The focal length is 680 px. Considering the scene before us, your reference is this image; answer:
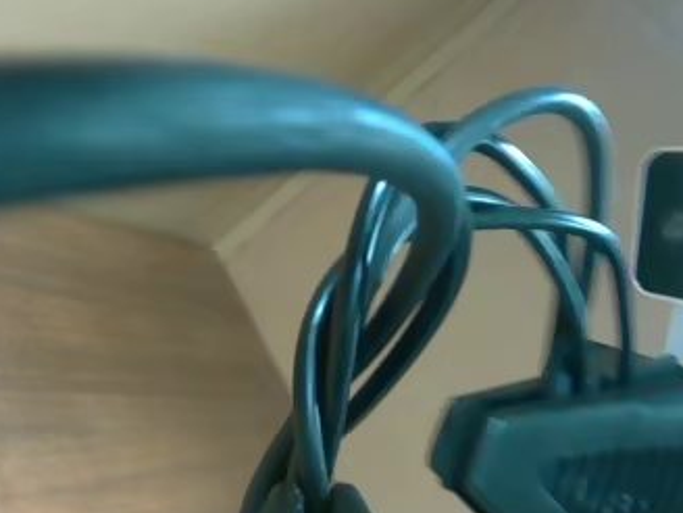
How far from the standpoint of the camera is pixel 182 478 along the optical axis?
2.192 ft

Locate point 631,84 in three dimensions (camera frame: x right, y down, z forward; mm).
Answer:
(346, -205, 818)

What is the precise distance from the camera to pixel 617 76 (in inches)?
32.53

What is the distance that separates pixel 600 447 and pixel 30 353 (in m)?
0.591

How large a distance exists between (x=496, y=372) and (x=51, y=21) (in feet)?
2.026

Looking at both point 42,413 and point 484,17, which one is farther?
point 484,17

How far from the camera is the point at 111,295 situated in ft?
2.530

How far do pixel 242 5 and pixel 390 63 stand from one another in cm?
26.9

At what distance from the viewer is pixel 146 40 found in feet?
2.236

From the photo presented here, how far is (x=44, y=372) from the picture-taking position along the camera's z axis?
2.020 feet

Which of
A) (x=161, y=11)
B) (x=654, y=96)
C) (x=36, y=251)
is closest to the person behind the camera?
(x=161, y=11)

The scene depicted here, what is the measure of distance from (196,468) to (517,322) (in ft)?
1.360

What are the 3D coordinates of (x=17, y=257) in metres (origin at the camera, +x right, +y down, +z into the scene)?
(-0.335, 0.001, 0.686)

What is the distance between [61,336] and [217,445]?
0.210m

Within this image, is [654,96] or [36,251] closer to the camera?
[36,251]

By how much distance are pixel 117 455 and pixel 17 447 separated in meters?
0.101

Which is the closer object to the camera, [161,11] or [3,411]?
[3,411]

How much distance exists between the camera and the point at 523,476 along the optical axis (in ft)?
0.439

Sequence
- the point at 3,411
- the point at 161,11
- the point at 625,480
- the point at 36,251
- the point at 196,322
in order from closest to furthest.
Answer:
the point at 625,480, the point at 3,411, the point at 161,11, the point at 36,251, the point at 196,322

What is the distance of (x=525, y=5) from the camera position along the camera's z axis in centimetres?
89.0

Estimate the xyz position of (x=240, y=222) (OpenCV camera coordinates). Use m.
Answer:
(-0.154, -0.052, 1.027)

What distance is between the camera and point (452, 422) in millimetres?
136

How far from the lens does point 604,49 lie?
83.8 cm
